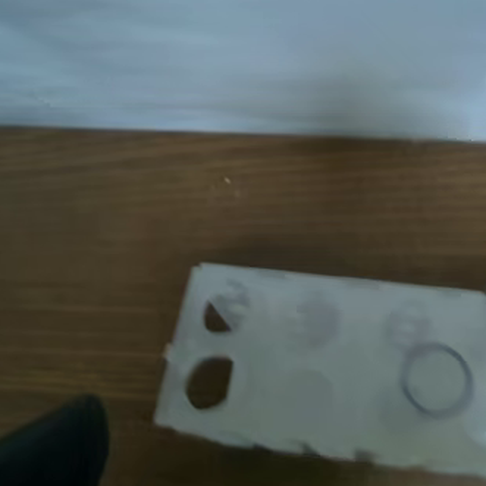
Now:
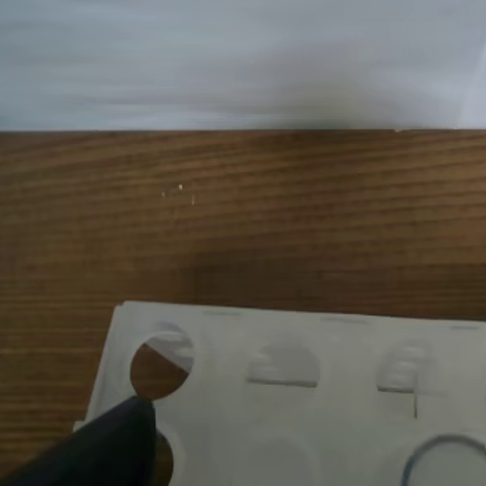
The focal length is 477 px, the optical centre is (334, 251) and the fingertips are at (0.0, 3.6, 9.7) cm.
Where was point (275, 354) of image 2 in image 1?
[310, 308]
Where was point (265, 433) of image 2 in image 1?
[301, 363]
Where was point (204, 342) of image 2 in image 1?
[259, 296]
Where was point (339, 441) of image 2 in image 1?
[355, 371]
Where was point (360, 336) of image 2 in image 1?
[373, 298]
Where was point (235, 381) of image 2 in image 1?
[280, 325]
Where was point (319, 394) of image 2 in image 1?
[341, 337]
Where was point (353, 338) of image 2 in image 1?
[368, 299]
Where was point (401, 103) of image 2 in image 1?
[417, 118]
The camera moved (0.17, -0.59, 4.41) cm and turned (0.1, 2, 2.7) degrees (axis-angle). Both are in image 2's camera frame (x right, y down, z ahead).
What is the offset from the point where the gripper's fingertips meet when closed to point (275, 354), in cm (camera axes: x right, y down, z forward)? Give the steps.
Match in image 1: (310, 308)
Lens distortion: small
Without the rotation = (310, 308) rotated by (-0.1, -2, -2.7) degrees = (296, 310)
Disparity in y = 310 - 354 = -44 px
Pixels from centre = 310 - 251 = 59 px
Depth = (focal length * move down - pixels from centre * move ahead) / disparity = (477 * (-0.59) - 59 * 4.41) / (-44) = (-281.43 - 260.19) / (-44) = -541.62 / (-44) = 12.3 cm
Right of the camera = (x - centre x) * depth / focal length = (275 - 334) * 12.3 / 477 = -1.5 cm
Down from the camera = (y - centre y) * depth / focal length = (354 - 251) * 12.3 / 477 = 2.7 cm
Offset = (right, down, depth) - fingertips = (-1.5, 2.7, 12.3) - (0.0, 3.6, 9.7) = (-1.5, -0.9, 2.6) cm
Between the fingers? no
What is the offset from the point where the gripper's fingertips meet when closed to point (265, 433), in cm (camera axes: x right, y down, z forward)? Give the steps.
Match in image 1: (301, 363)
Lens distortion: small
Without the rotation = (301, 363) rotated by (-0.1, -2, -2.7) degrees = (290, 366)
Disparity in y = 366 - 433 = -67 px
Pixels from centre = 366 - 251 = 115 px
Depth = (focal length * move down - pixels from centre * move ahead) / disparity = (477 * (-0.59) - 115 * 4.41) / (-67) = (-281.43 - 507.15) / (-67) = -788.58 / (-67) = 11.8 cm
Right of the camera = (x - centre x) * depth / focal length = (265 - 334) * 11.8 / 477 = -1.7 cm
Down from the camera = (y - centre y) * depth / focal length = (433 - 251) * 11.8 / 477 = 4.5 cm
Offset = (right, down, depth) - fingertips = (-1.7, 4.5, 11.8) - (0.0, 3.6, 9.7) = (-1.7, 0.9, 2.1) cm
Between the fingers? no
